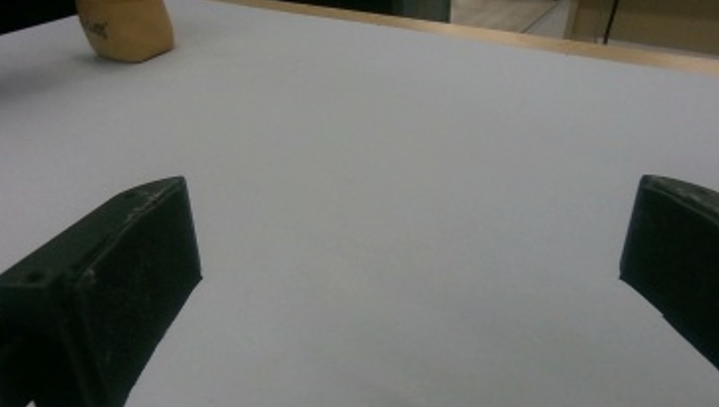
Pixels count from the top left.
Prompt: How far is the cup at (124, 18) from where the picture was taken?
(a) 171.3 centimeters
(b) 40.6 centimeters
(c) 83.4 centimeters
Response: (b)

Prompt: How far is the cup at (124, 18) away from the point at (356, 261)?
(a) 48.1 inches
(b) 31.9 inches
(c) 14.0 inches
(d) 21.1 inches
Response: (c)

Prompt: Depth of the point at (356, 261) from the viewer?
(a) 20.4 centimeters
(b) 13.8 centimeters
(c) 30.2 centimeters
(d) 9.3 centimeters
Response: (a)

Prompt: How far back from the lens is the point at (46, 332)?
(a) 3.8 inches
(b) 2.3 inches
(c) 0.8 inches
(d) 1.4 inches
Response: (b)

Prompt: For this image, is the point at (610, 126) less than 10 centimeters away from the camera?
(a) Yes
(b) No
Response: (b)

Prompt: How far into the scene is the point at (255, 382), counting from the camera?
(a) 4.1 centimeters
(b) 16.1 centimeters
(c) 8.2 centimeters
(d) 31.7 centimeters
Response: (b)

